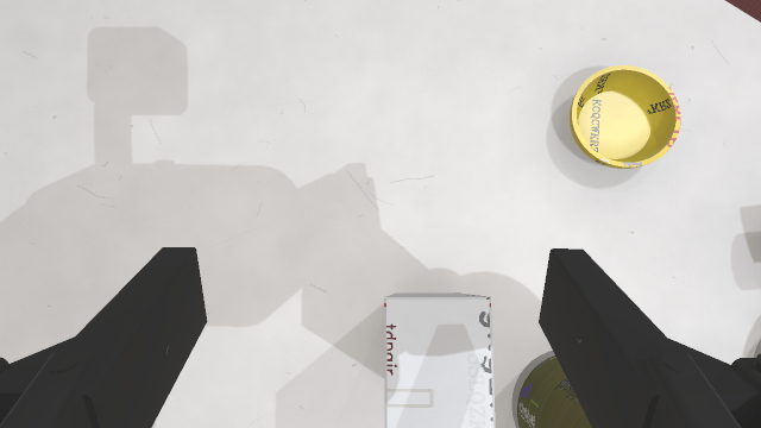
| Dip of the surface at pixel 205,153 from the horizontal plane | 0 deg |
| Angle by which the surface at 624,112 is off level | 0 deg |
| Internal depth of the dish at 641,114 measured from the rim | 0.6 in |
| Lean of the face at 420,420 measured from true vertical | 90 deg |
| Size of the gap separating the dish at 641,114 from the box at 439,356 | 4.2 in |
